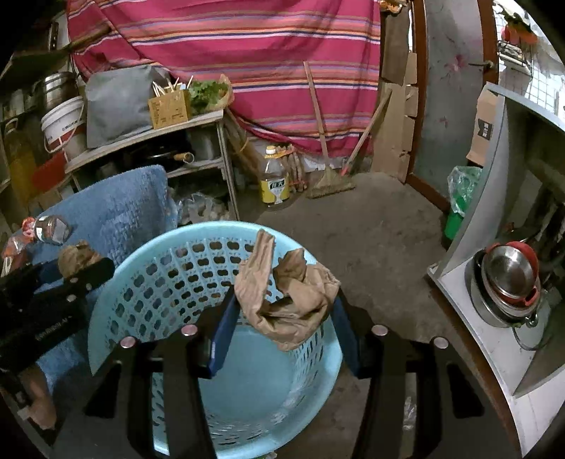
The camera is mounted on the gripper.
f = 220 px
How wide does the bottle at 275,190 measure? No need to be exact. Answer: 134 millimetres
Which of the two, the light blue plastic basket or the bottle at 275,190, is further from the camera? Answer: the bottle
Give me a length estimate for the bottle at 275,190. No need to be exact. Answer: 319 millimetres
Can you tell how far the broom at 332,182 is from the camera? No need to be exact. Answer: 1280 millimetres
